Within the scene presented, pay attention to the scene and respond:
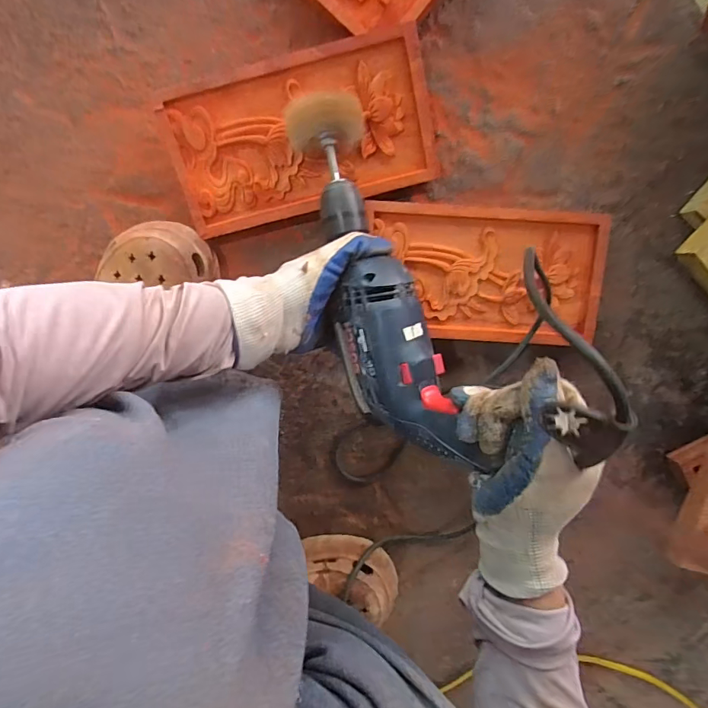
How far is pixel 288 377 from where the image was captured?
510 mm

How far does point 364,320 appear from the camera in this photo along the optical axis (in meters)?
0.364

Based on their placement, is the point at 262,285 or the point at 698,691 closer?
the point at 262,285

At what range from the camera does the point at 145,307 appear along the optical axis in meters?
0.281

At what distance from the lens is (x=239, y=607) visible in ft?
0.448

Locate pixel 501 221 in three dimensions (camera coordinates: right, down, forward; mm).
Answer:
(150, -135, 455)

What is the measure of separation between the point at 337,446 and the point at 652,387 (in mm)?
371

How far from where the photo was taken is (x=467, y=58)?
44.6cm

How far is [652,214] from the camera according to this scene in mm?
467

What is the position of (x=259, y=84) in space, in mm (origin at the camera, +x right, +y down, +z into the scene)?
(-87, -249, 413)

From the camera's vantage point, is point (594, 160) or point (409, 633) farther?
point (409, 633)

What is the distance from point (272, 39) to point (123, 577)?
1.636ft

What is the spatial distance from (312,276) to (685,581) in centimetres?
58.2

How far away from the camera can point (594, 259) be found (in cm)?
45.9

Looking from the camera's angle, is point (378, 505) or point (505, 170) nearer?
point (505, 170)

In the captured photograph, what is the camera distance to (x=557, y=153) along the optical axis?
46.2 cm

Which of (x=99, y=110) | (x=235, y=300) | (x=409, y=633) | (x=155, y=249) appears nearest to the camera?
(x=235, y=300)

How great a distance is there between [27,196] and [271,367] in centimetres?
31.3

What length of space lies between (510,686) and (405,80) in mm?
488

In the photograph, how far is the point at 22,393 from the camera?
0.232m

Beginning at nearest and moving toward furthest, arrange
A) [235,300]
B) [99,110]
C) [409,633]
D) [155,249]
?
[235,300] → [155,249] → [99,110] → [409,633]

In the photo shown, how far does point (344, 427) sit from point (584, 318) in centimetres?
28.5

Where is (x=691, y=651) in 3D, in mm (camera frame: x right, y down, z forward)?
(436, 384, 579)
